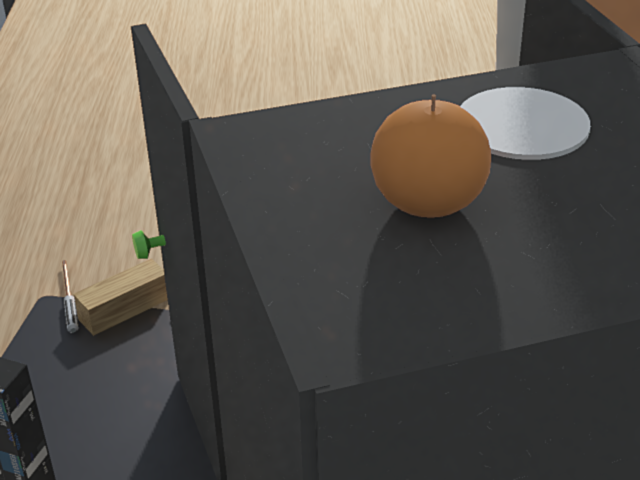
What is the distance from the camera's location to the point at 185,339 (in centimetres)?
102.4

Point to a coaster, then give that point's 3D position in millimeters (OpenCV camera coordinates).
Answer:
(529, 122), at (149, -83, 757)

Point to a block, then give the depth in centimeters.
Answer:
[121,296], 121.0 centimeters

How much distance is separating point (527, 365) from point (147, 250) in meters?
0.490

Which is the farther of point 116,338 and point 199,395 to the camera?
point 116,338

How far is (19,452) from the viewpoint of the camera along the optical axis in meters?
0.924

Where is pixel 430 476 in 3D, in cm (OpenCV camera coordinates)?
(6.4, 13.7, 61.9)

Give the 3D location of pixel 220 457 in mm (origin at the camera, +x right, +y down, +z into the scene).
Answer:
(-92, 202, 992)

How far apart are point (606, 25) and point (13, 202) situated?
856 mm

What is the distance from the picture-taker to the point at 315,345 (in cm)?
58.1

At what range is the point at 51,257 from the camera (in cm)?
133.2

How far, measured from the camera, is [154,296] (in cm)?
124.2

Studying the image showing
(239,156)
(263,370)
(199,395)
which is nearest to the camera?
(263,370)

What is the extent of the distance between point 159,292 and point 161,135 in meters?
0.399

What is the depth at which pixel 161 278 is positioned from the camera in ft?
4.054

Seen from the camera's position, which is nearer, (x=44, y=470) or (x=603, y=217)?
(x=603, y=217)

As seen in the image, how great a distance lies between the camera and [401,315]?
23.59 inches

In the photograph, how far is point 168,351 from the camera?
3.895ft

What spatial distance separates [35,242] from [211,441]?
470mm
